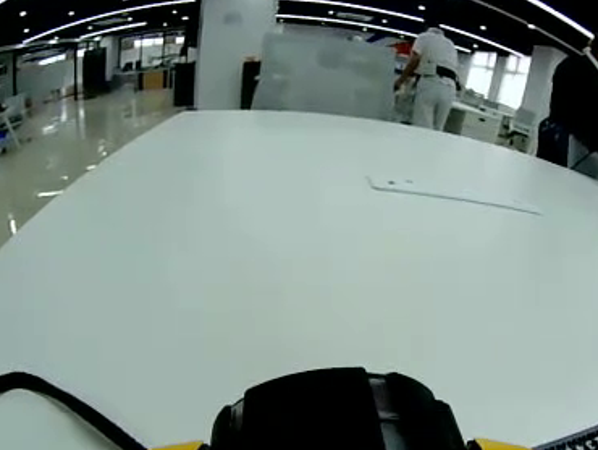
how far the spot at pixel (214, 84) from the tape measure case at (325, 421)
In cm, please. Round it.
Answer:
roughly 461cm
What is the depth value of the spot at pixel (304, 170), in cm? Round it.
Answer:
roughly 50cm
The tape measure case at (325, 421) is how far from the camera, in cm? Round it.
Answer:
roughly 7cm
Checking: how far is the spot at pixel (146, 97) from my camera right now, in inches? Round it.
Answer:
roughly 191in
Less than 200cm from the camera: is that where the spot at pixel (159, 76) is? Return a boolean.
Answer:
false
